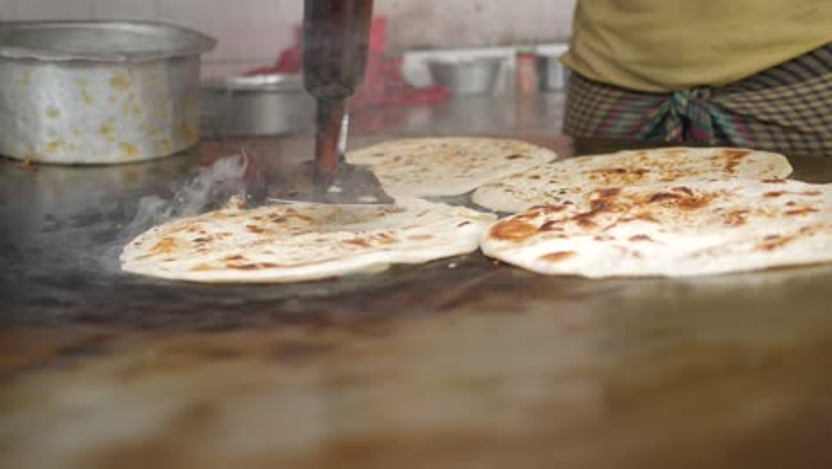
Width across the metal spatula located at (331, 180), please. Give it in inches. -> 3.1 in
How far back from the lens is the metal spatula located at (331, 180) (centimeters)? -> Its depth is about 108.4 cm.
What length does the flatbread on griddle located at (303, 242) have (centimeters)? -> 24.2 cm or so.
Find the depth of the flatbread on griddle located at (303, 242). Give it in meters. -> About 0.945 m from the camera.
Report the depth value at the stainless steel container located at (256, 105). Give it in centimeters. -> About 145.7 cm from the camera.
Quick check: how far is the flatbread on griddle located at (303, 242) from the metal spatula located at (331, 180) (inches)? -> I get 5.8 in.
